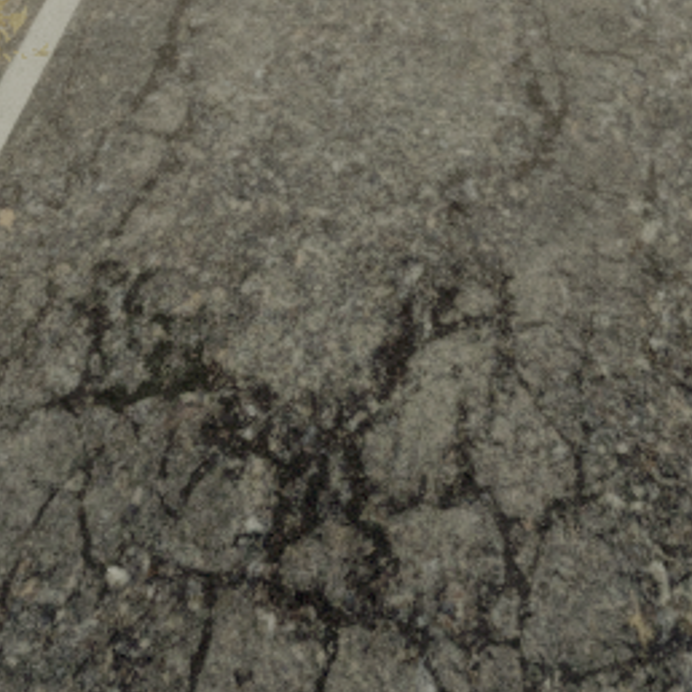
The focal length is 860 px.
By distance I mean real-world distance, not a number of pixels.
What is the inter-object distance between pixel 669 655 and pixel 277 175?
239 cm

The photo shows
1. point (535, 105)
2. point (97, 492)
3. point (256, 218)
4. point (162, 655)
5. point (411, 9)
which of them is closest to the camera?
point (162, 655)

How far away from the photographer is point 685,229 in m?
3.62

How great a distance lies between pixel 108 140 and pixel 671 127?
2.61m

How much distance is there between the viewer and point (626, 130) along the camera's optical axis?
12.8 feet

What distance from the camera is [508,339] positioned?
331cm

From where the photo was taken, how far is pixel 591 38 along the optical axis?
166 inches

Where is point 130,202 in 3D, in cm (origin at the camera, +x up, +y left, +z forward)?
(61, 88, 363)

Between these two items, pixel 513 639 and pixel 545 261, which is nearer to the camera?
pixel 513 639

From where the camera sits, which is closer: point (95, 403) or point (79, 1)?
point (95, 403)

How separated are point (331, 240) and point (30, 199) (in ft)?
4.12

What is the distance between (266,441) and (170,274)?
82cm

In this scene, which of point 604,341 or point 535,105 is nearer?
point 604,341

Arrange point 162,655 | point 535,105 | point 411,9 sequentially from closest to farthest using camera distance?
point 162,655, point 535,105, point 411,9

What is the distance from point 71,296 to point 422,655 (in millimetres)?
1855

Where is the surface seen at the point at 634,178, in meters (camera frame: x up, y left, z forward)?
(0.77, -1.32, 3.76)

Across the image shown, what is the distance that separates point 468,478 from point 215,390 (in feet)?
3.16

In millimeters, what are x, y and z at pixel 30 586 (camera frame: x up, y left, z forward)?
(-736, 966, 2847)

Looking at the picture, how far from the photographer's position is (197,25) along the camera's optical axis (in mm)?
4207

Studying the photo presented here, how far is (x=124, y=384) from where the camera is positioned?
320 cm

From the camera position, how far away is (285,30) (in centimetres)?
420

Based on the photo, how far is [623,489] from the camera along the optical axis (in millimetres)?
3013

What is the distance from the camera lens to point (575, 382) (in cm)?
322
